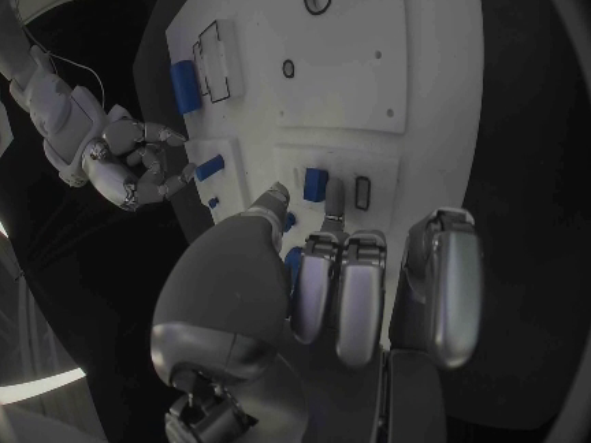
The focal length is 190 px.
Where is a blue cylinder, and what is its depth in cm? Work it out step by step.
Pixel: (185, 82)
Edge pixels: (180, 62), (190, 110)
Size in pixels = sqrt((190 - 180)**2 + (110 - 62)**2) = 49 px
Real size ~ 5.7 cm
Distance from the camera = focal length * real size / size in pixels = 190 * 5.7 / 49 = 22.1 cm
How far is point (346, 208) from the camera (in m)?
0.157
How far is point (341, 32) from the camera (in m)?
0.098
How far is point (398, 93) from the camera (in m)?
0.094
